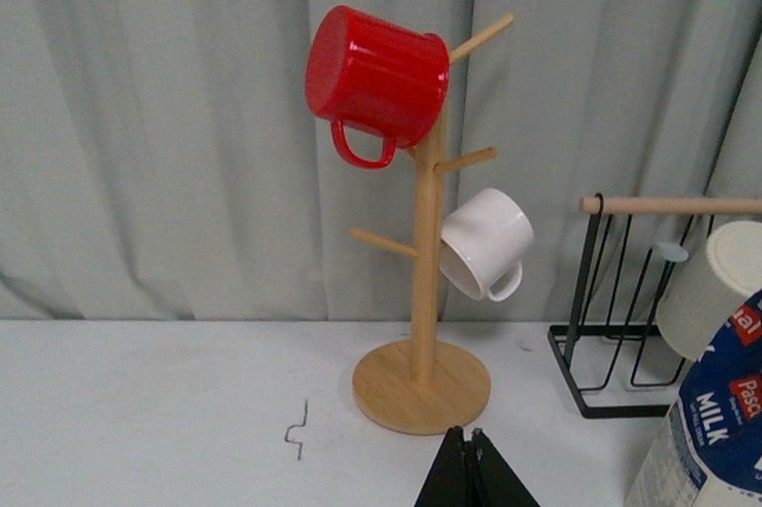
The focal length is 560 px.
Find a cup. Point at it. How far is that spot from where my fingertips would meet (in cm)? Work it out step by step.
Where the fingertips would meet: at (452, 432), depth ≈ 10.2 cm
Cup: at (489, 232), depth ≈ 43.7 cm
Ahead = object depth − fingertip depth = 43.7 − 10.2 = 33.5 cm
Right of the fingertips ≈ 5.9 cm
Down from the fingertips ≈ -8.8 cm
Total distance = √(ahead² + right² + down²) = √(33.5² + 5.9² + (-8.8)²) = 35.1 cm
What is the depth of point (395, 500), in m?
0.41
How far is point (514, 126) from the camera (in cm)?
45.9
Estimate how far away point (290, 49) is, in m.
0.43
